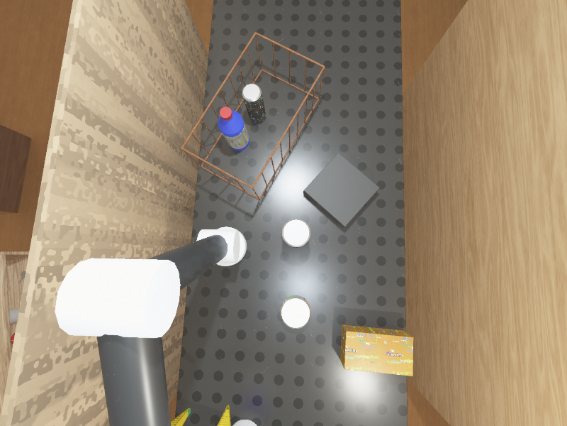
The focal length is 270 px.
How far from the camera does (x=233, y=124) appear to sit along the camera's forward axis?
0.713m

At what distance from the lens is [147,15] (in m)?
0.773

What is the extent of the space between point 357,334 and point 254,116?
672 millimetres

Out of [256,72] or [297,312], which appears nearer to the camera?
[297,312]

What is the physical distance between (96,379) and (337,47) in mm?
1136

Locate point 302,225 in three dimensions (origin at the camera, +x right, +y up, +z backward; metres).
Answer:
(0.048, -0.032, -0.701)

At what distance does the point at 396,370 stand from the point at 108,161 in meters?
0.869

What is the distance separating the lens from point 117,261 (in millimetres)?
308

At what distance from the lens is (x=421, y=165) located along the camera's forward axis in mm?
1266

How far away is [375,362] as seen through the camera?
2.274 feet

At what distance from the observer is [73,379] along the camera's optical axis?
0.558 meters

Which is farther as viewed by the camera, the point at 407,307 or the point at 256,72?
the point at 407,307

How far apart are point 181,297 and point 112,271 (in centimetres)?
87.4

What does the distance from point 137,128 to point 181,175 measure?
1.030ft

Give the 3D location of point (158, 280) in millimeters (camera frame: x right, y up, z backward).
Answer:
(-137, -74, -297)

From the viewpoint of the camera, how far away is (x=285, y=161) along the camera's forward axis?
84.1cm

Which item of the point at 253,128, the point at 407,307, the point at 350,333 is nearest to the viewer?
the point at 350,333

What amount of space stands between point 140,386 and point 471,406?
1.019 metres

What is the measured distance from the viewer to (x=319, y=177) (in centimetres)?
79.0

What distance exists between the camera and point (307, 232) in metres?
0.698

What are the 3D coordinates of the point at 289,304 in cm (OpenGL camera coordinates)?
(1.7, -25.2, -74.7)

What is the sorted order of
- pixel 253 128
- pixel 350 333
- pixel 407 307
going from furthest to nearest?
pixel 407 307
pixel 253 128
pixel 350 333
